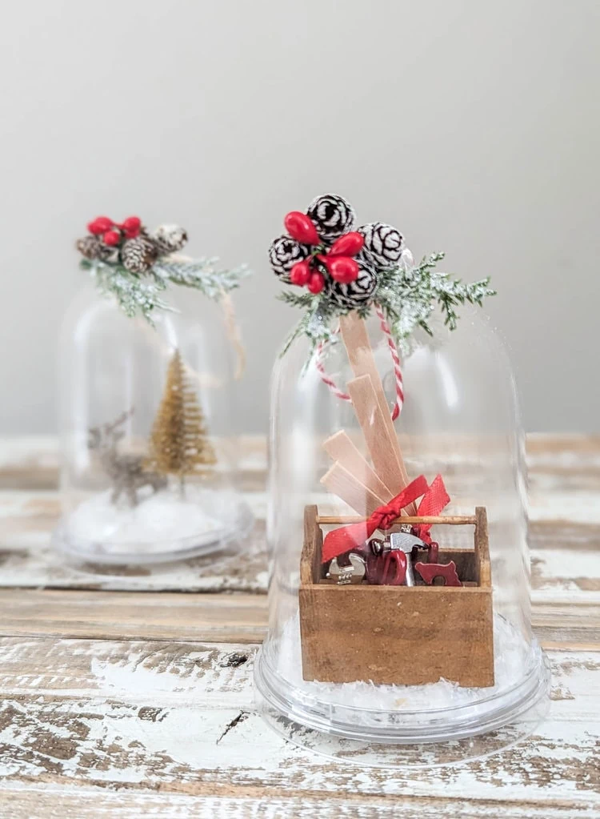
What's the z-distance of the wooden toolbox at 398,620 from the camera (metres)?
0.334 m

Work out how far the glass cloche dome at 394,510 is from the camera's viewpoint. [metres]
0.349 m

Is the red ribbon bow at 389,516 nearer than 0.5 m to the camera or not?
yes

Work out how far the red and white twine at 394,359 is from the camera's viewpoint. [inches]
14.7 in

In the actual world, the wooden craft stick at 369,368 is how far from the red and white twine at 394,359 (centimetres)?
1.8 cm

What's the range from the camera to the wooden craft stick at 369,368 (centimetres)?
35.8 cm

